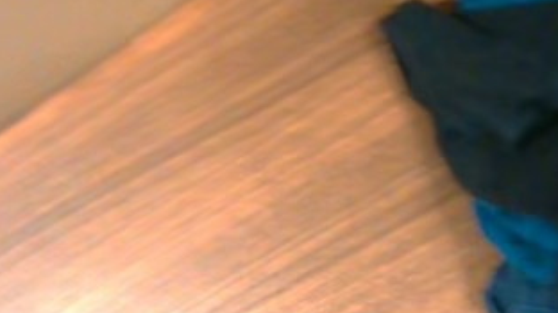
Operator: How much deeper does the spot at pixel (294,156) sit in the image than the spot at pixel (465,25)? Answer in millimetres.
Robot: 69
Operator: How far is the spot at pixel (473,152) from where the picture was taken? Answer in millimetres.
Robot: 312
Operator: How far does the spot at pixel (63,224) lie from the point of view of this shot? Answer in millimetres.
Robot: 448
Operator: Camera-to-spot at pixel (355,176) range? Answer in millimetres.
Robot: 372
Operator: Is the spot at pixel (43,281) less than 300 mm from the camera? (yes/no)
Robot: No
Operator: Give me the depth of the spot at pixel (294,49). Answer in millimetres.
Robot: 418
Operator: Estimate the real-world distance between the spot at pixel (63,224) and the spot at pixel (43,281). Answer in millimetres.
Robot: 42
